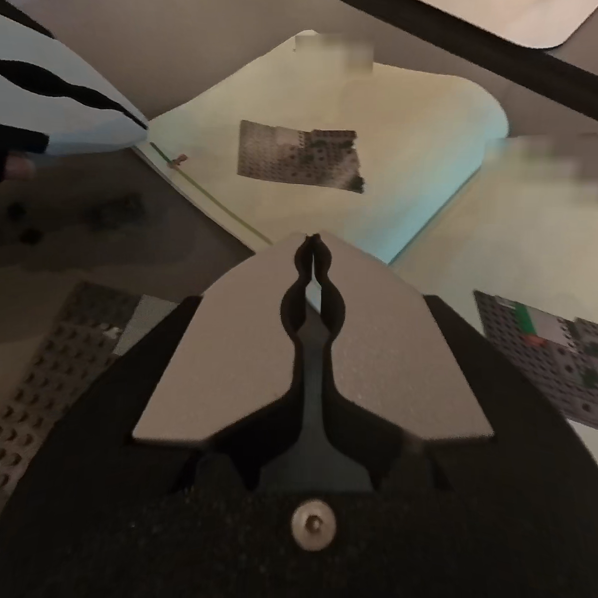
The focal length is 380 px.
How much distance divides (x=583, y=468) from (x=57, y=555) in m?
0.077

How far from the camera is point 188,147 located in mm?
248

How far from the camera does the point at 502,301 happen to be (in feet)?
0.640

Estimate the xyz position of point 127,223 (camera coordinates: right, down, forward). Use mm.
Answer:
(-102, -47, 228)

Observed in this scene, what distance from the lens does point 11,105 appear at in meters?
0.167

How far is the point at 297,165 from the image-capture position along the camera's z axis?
0.226 m

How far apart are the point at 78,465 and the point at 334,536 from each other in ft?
0.136

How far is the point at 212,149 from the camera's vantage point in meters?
0.245

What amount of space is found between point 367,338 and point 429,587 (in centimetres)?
4.4

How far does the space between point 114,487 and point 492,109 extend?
0.265m

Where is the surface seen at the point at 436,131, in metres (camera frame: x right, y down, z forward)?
(0.084, -0.103, 0.216)

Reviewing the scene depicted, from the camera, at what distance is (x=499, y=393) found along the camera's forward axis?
2.83 inches

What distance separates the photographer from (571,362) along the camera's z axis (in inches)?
7.20

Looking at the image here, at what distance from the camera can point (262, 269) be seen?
10.6cm

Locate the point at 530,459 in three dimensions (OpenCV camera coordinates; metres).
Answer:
(0.037, 0.025, 0.062)

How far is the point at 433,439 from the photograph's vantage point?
66 mm
